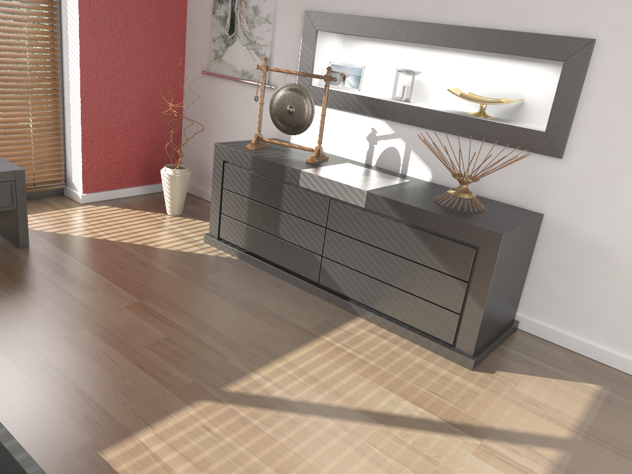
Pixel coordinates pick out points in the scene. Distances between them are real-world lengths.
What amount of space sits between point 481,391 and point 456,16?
1749mm

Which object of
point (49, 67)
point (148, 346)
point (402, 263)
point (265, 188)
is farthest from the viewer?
point (49, 67)

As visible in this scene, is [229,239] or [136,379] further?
[229,239]

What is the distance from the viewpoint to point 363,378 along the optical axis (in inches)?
85.2

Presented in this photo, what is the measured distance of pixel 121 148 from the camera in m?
3.78

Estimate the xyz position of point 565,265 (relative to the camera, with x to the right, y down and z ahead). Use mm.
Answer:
(1161, 134, 2552)

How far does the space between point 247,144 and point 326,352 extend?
140cm

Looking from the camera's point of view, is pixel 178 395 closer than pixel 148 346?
Yes

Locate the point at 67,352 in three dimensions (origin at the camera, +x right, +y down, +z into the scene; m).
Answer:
(-0.94, 0.44, 2.07)

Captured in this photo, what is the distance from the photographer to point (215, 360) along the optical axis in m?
2.15

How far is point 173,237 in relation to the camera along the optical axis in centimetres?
330

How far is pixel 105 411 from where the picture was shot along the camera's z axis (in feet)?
5.89

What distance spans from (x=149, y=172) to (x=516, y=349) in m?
2.80

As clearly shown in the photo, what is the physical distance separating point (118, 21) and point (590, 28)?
273 centimetres

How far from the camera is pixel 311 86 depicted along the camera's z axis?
326 centimetres

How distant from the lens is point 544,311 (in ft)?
8.70

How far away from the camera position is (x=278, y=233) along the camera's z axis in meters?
2.91

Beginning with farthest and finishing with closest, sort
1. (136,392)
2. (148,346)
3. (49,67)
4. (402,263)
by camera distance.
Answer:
1. (49,67)
2. (402,263)
3. (148,346)
4. (136,392)

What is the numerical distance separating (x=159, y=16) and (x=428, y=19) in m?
1.92

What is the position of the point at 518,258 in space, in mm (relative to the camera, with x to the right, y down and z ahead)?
(892, 96, 2408)

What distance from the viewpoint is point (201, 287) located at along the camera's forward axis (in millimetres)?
2727

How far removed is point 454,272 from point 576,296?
690 mm

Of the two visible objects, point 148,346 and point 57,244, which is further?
point 57,244
